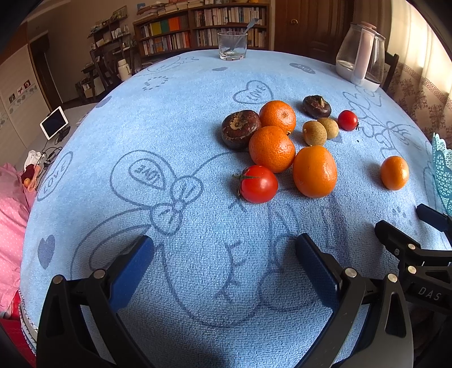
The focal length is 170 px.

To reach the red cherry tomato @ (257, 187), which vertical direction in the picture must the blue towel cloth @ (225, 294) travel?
up

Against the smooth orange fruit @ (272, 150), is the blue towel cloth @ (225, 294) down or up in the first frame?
down

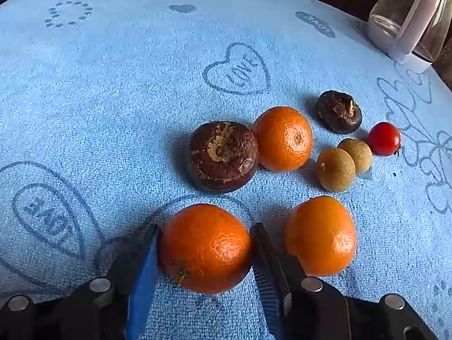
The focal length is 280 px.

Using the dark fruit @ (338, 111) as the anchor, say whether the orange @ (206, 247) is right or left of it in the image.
left

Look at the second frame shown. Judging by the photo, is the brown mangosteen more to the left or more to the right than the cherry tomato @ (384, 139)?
left

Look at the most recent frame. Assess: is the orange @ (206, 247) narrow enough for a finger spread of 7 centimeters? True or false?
true

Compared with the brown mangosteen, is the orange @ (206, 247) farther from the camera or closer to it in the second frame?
closer

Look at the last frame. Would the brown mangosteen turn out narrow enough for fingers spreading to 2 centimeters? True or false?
false

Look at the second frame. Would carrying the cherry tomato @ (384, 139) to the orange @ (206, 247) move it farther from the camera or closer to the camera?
closer

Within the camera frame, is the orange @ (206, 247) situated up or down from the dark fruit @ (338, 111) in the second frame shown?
down

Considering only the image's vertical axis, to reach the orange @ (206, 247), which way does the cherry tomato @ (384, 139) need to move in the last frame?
down

